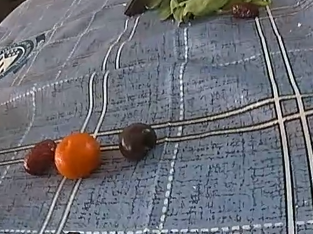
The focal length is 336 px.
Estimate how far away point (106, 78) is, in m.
0.288
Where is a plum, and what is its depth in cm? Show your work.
Location: (138, 140)
Opposite edges: (122, 154), (150, 126)
Size in the image = √((150 - 122)² + (154 - 126)²) = 40 px
Actual size ≈ 2.6 cm
Depth = focal length · actual size / size in the image = 336 · 2.6 / 40 = 21.8 cm
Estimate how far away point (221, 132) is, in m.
0.215
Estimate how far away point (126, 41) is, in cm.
35.1
